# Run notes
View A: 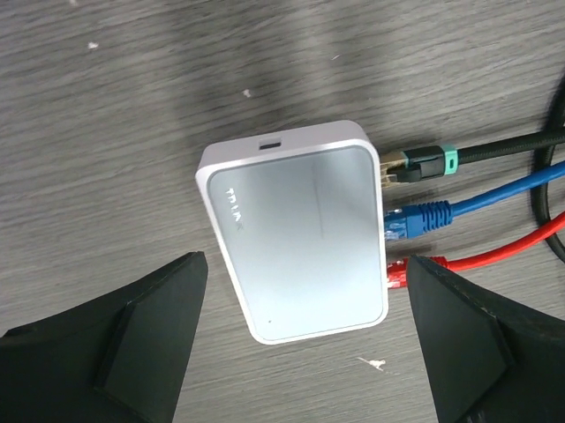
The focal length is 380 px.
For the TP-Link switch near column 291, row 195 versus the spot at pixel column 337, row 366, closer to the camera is the TP-Link switch near column 291, row 195.
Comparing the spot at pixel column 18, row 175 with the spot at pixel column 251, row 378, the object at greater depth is the spot at pixel column 251, row 378.
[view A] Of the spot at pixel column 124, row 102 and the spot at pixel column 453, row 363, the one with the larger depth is the spot at pixel column 124, row 102.
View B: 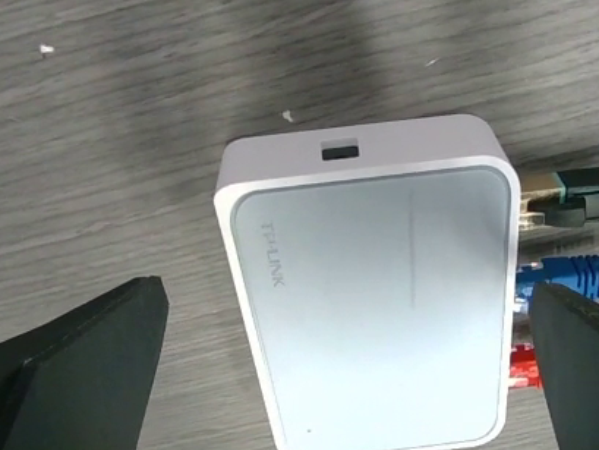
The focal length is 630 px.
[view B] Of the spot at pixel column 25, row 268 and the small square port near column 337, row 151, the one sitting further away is the spot at pixel column 25, row 268.
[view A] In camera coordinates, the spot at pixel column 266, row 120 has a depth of 6.1 inches.
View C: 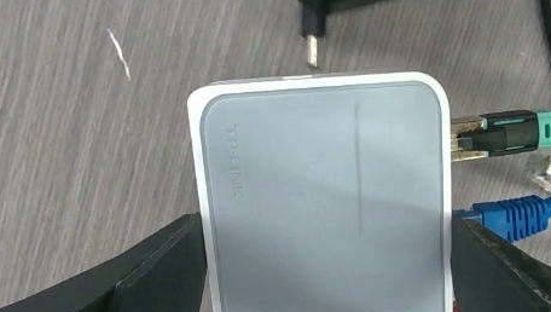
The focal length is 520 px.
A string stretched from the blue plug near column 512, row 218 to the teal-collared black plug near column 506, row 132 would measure 1.1 inches.
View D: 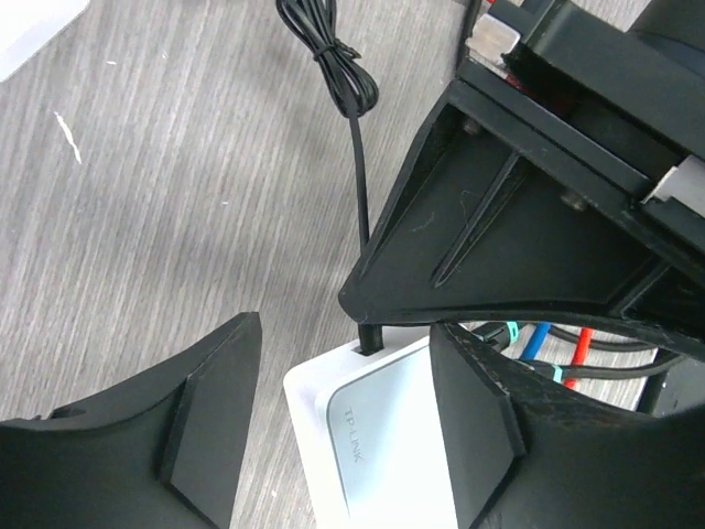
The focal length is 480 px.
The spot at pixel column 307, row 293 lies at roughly 10.4 inches from the camera.
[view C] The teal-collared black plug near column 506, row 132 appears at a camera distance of 5.7 inches.
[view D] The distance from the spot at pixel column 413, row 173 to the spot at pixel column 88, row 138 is 7.3 inches.
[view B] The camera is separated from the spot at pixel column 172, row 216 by 6.7 inches.
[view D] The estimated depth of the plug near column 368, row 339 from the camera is 6.3 inches.
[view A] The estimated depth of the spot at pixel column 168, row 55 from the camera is 5.6 inches.
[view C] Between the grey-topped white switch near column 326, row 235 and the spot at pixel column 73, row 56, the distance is 7.0 inches.
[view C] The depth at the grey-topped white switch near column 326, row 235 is 5.6 inches.
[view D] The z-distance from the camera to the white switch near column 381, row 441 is 6.2 inches.
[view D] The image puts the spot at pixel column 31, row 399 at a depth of 9.6 inches.
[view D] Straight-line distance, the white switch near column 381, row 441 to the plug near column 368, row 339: 1.3 inches.
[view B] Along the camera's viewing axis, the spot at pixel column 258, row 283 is 6.0 inches out.
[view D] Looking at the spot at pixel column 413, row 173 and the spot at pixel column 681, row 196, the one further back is the spot at pixel column 413, row 173.
